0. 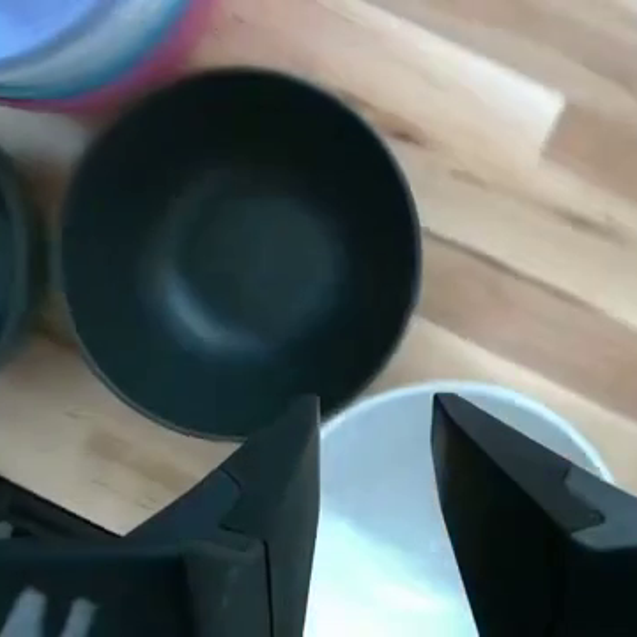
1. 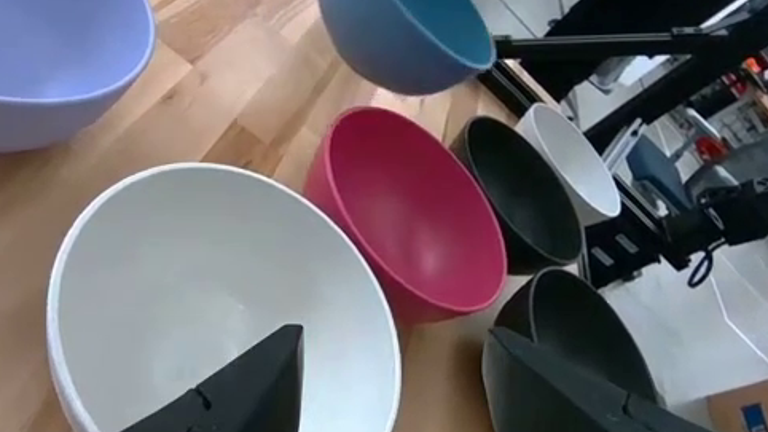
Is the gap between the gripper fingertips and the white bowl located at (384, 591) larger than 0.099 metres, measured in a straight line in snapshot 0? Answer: Yes.
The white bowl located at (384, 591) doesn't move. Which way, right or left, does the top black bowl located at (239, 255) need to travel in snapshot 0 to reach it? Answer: Right.
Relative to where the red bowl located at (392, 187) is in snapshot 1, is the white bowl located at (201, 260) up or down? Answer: Down.
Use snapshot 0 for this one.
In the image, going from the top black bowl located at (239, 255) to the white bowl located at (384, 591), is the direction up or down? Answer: Down.
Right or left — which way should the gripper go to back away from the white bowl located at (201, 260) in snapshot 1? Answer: Right.
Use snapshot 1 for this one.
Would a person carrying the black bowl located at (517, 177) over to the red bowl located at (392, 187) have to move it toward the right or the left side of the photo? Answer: Left.
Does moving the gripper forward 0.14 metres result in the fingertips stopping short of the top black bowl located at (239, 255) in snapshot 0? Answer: Yes.
